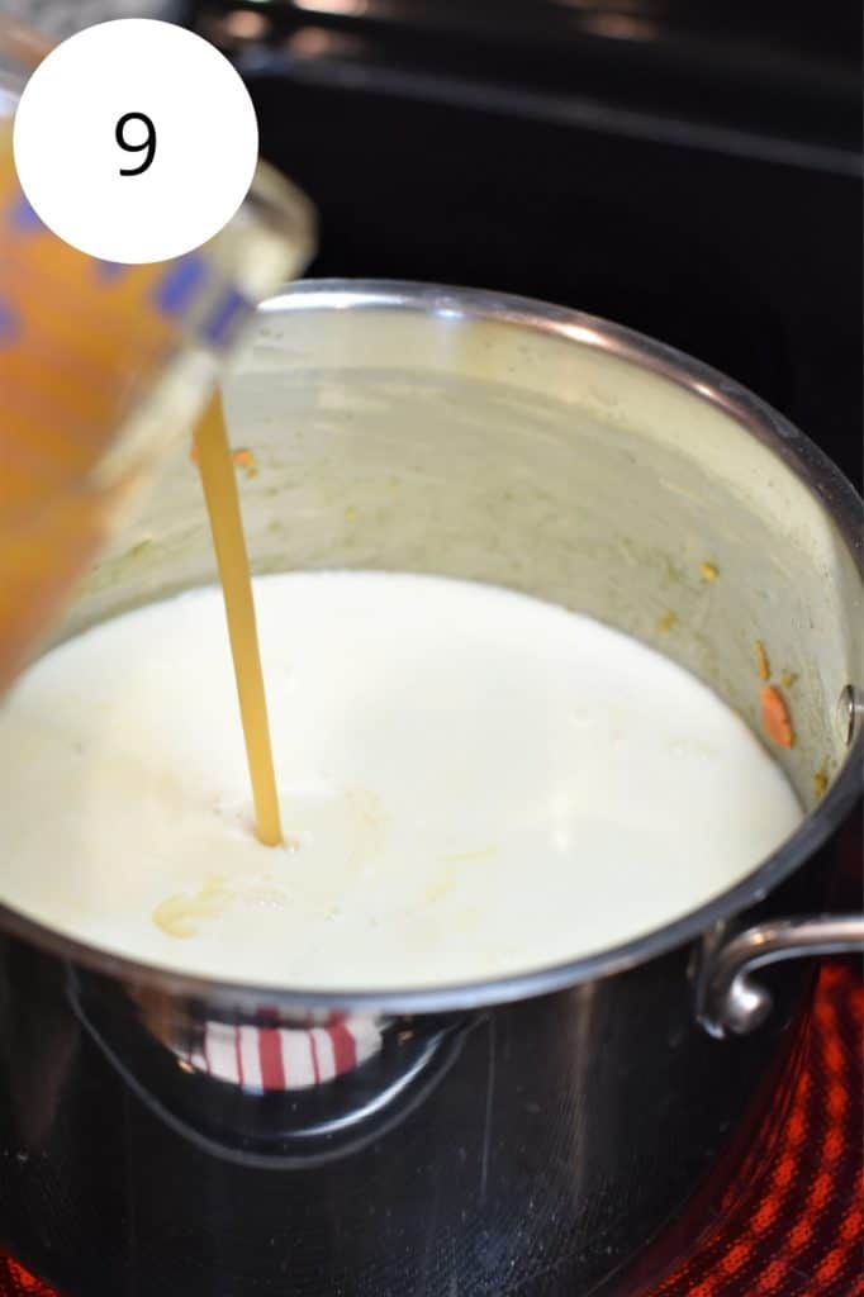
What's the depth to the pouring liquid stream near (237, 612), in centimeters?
approx. 73.1cm
